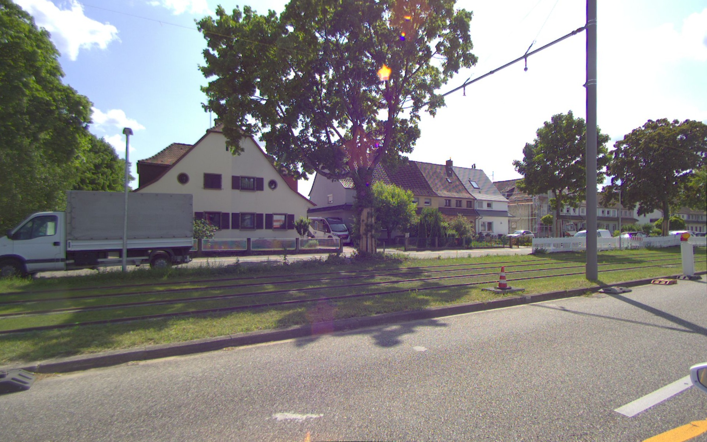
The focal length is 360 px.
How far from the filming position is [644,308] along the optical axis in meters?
7.12

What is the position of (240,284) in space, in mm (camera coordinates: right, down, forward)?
(-3150, 1589, 9891)

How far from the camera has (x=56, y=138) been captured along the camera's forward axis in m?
11.6

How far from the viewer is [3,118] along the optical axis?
426 inches

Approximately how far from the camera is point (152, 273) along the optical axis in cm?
1133

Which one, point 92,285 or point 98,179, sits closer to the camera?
point 92,285

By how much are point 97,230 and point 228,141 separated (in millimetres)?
6872

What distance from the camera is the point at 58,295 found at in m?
8.08

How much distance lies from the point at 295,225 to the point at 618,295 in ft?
75.8

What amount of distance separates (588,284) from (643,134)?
1291 inches

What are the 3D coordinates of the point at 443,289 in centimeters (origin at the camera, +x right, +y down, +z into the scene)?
(212, 154, 877)

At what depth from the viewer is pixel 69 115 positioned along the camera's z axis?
38.9 ft

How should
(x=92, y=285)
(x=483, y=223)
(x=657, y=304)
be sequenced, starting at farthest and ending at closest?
(x=483, y=223), (x=92, y=285), (x=657, y=304)

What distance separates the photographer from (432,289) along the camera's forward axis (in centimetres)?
903

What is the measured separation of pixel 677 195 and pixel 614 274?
36.9 m

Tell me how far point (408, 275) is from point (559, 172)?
1834 cm

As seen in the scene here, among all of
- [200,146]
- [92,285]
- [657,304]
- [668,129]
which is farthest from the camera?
[668,129]

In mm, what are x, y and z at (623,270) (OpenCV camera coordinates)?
(9199, 1566, 12485)

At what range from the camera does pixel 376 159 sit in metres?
18.5

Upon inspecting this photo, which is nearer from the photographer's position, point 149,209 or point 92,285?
point 92,285

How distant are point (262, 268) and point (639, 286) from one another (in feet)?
38.0

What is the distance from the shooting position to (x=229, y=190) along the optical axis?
27.7 metres
